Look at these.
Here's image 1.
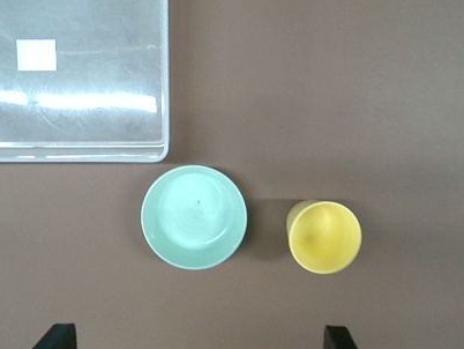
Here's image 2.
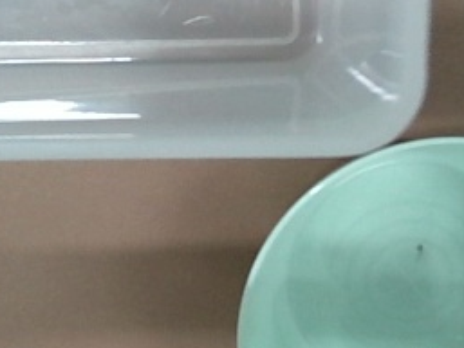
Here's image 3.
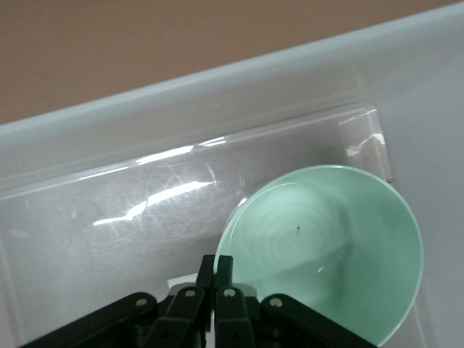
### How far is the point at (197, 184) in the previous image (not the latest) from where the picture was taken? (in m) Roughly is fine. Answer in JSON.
{"answer_m": 0.24}

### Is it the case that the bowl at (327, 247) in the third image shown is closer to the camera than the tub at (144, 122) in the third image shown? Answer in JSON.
{"answer": false}

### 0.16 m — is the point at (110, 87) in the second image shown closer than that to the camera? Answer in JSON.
{"answer": false}

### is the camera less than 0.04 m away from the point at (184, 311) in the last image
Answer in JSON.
{"answer": false}

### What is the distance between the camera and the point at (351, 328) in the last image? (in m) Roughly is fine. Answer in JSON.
{"answer_m": 0.17}

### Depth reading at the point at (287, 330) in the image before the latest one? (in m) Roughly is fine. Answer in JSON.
{"answer_m": 0.24}

